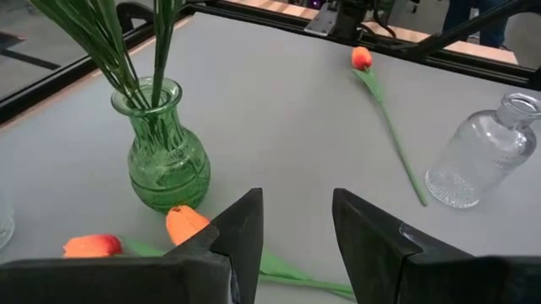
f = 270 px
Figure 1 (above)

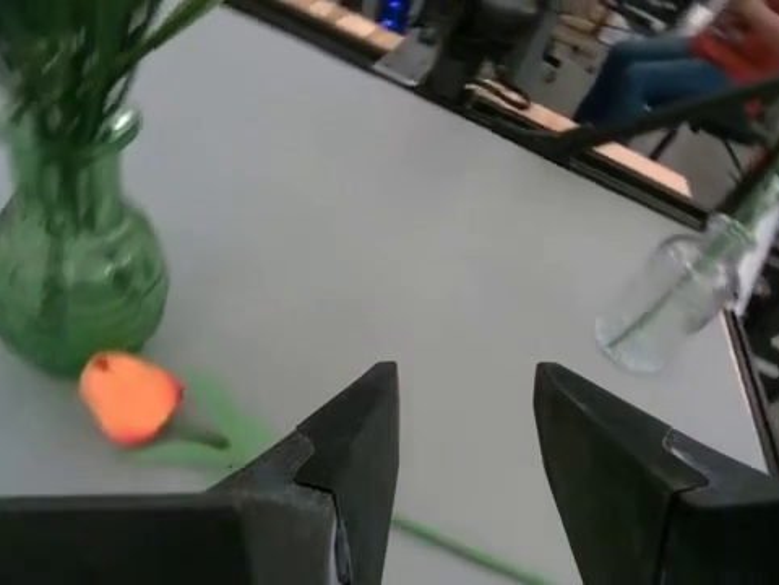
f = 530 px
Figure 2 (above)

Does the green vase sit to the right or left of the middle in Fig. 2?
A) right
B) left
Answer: B)
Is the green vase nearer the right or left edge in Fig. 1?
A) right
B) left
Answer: B)
